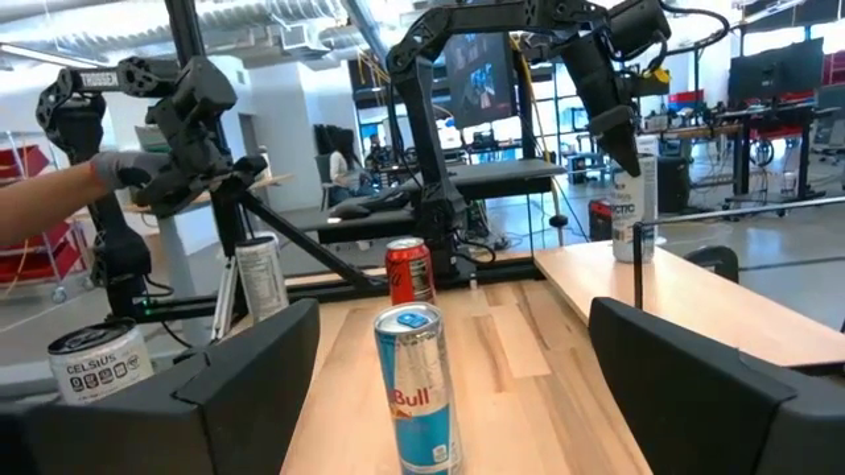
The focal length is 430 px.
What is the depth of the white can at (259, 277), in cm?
58.7
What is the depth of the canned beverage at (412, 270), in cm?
60.6
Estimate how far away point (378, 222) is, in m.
1.254
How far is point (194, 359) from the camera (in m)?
0.072
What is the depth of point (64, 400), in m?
0.303
